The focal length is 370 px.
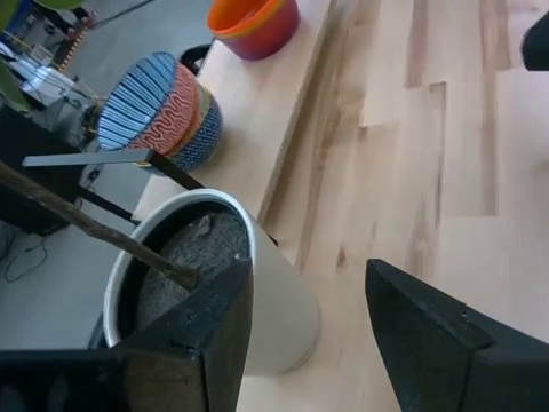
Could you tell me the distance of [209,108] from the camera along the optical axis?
407 mm

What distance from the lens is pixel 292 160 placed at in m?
0.45

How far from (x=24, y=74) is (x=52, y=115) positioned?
436mm

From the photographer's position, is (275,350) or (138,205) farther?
(138,205)

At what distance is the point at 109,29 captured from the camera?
414.7cm

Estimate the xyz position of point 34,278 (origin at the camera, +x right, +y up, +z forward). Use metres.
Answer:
(-1.556, -0.472, 2.388)

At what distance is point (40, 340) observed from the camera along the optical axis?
2062 mm

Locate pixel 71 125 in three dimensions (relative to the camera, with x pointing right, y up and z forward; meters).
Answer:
(-1.835, 0.728, 3.346)

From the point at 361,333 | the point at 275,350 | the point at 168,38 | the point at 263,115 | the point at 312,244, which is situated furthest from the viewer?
the point at 168,38

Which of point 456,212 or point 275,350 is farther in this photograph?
point 456,212

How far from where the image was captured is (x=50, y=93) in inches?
138.15

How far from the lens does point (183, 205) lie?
291 mm

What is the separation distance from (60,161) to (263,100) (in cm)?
23.3

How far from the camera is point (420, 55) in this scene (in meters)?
0.42

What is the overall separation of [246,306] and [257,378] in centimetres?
29.0

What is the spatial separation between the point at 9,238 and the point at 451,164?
3327 millimetres

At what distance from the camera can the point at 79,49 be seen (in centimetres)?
427.8

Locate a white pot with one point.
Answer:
(193, 275)
